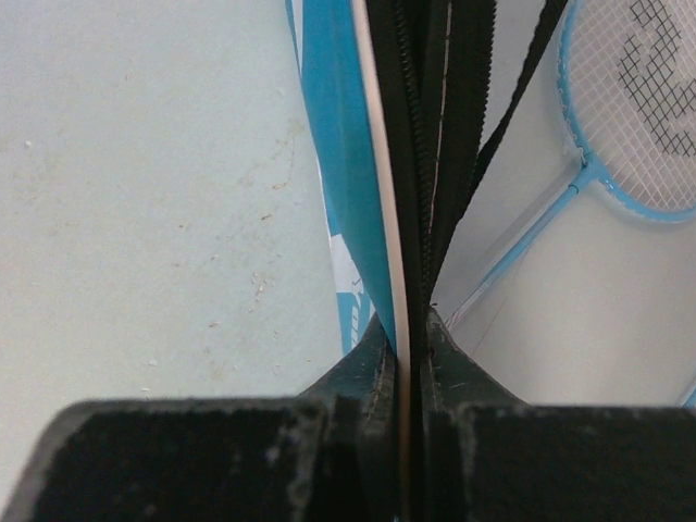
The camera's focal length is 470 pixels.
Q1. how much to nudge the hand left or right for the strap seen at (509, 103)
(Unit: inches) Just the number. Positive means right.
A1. +2.6

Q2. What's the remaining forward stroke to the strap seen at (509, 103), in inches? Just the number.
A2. 7.7

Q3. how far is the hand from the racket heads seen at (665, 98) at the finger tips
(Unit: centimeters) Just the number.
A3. 31.9

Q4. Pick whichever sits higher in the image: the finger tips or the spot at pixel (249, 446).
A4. the finger tips

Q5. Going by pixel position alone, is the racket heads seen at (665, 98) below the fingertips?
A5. no

